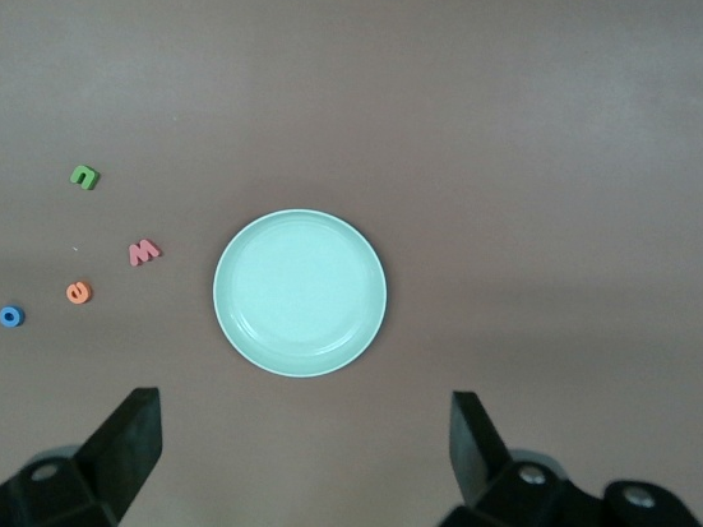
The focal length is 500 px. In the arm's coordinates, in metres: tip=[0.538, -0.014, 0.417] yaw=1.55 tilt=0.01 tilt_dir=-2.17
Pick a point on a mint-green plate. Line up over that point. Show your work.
Mint-green plate: pixel (301, 291)
Spot straight below the gripper: (334, 236)
Gap right in the image ~ -0.040 m
Gap up in the image ~ -0.066 m
Image right, in the arm's axes = (cos(yaw), sin(yaw)) = (cos(1.55), sin(1.55)) = (0.021, 1.000)
Image up, in the arm's axes = (-sin(yaw), cos(yaw)) = (-1.000, 0.021)
Move = gap right * image right + gap up * image up = -0.040 * (0.021, 1.000) + (-0.066) * (-1.000, 0.021) = (0.065, -0.041) m
Goal = tip + move = (0.538, -0.014) + (0.065, -0.041) = (0.603, -0.055) m
Distance to move = sqrt(0.065**2 + (-0.041)**2) = 0.077 m
Already lined up (within 0.02 m)? 0.077 >= 0.02, so no
